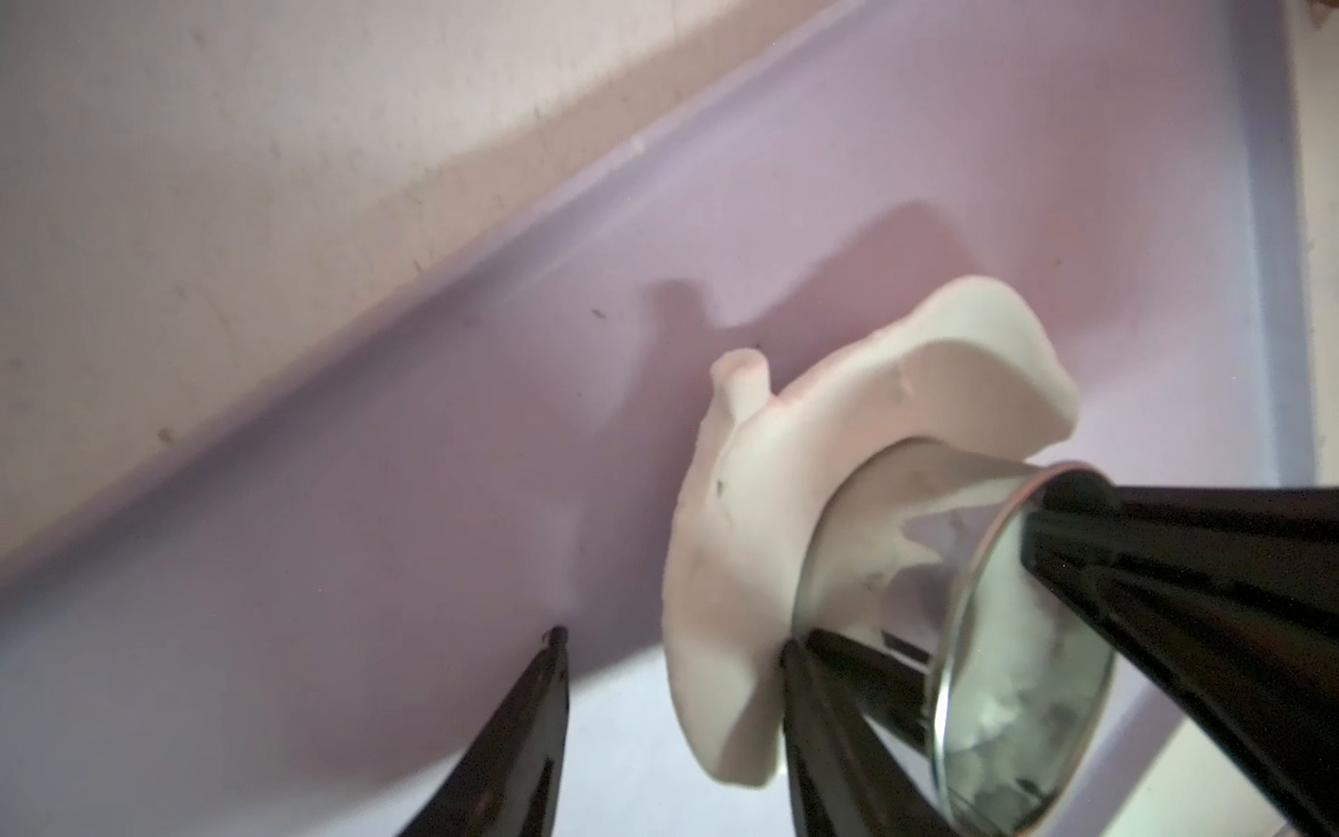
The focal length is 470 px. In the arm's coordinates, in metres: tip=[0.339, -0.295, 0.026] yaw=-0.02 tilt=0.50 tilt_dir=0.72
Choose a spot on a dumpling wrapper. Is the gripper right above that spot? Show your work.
Dumpling wrapper: pixel (741, 530)
Where the gripper would land: (671, 677)
Offset right in the picture ≈ 0.012 m
Offset up in the picture ≈ 0.029 m
Picture right, in the arm's axes = (cos(yaw), sin(yaw)) = (cos(-0.02), sin(-0.02)) = (1.000, -0.020)
Picture up, in the arm's axes = (-sin(yaw), cos(yaw)) = (0.020, 1.000)
Move = offset right × picture right + offset up × picture up = 0.012 × (1.000, -0.020) + 0.029 × (0.020, 1.000) = (0.013, 0.029) m
New position = tip + move = (0.339, -0.295) + (0.013, 0.029) = (0.352, -0.266) m
Distance to move = √(0.013² + 0.029²) = 0.032 m
Lined up (within 0.02 m)? 0.032 ≥ 0.02, so no
